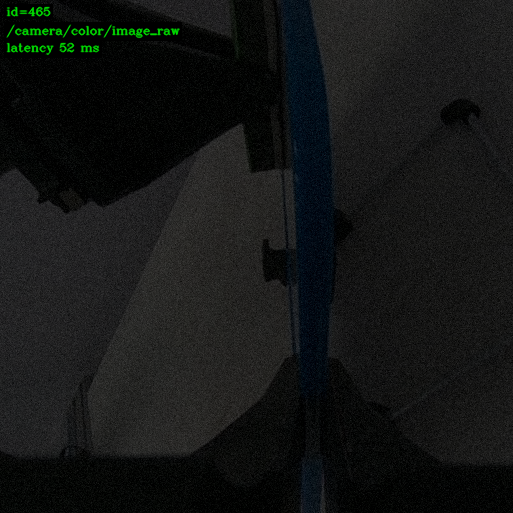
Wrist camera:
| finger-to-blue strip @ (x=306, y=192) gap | 7.9 cm. |
